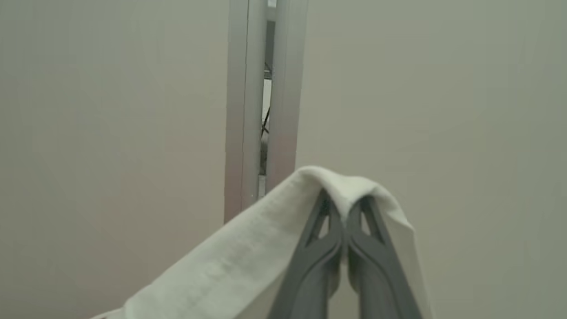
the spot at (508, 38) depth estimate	12.0 inches
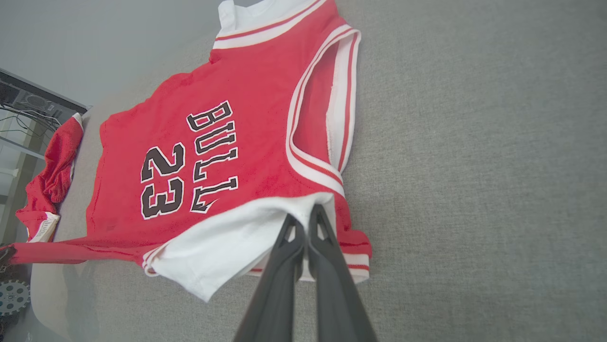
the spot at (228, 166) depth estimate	9.0 inches
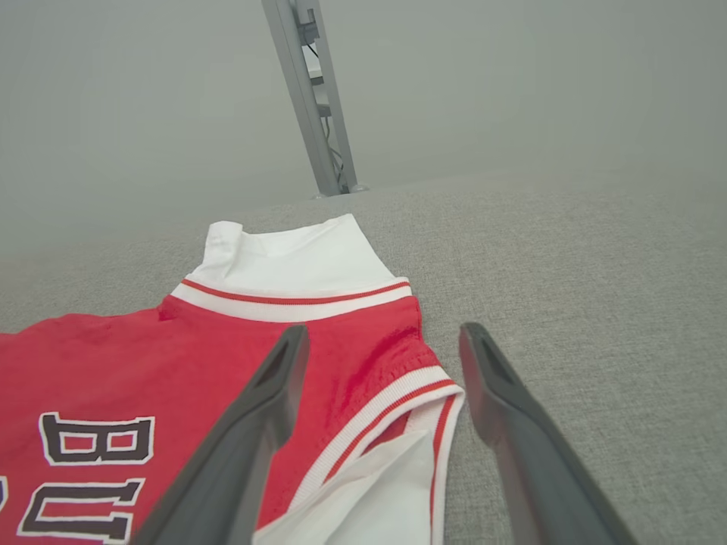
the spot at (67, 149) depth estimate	24.4 inches
